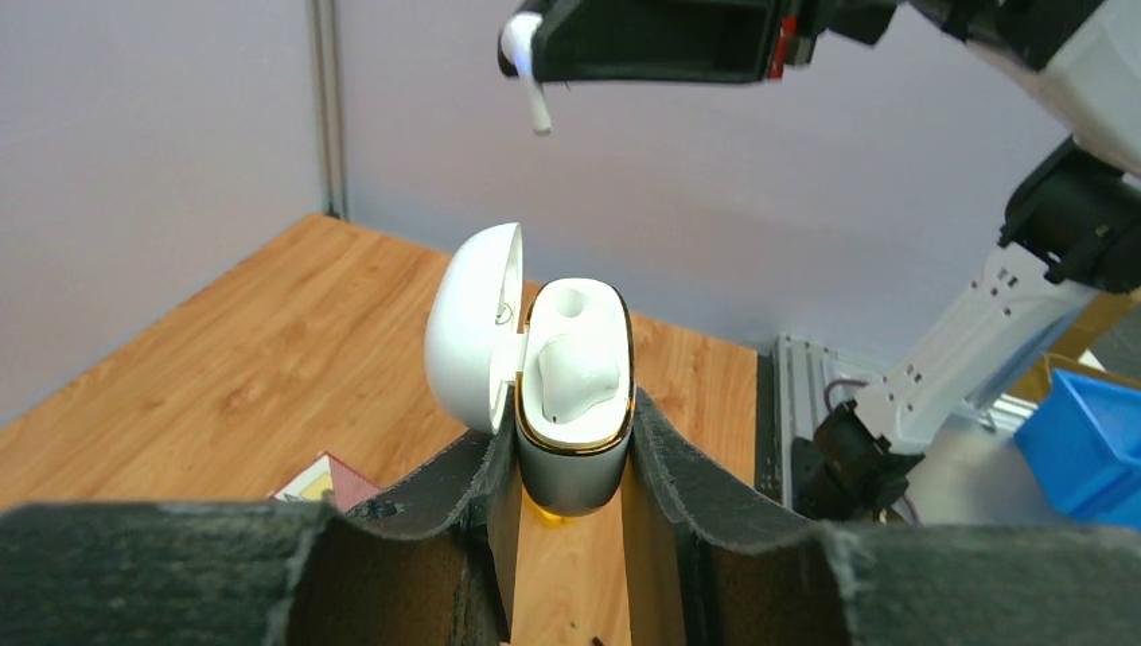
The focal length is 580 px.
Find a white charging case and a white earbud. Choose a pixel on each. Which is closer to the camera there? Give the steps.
White charging case: pixel (564, 357), depth ≈ 10.8 cm
White earbud: pixel (521, 27), depth ≈ 16.3 cm
Compare the depths: 10.8 < 16.3
Closer: white charging case
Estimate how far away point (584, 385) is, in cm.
10.5
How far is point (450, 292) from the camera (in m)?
0.11
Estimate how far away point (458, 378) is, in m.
0.10
